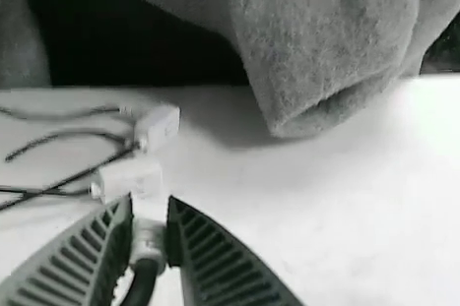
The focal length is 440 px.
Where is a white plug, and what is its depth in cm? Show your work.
Position in the image: (156, 128)
Edges: (148, 112), (167, 141)
Apparent size = √((167 − 148)² + (141 − 112)²) = 35 px
Real size ≈ 3.3 cm
Distance from the camera = focal length × real size ÷ apparent size = 440 × 3.3 ÷ 35 = 41.5 cm
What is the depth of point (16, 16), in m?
0.460
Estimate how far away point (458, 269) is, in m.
0.319
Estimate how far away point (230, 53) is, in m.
0.503
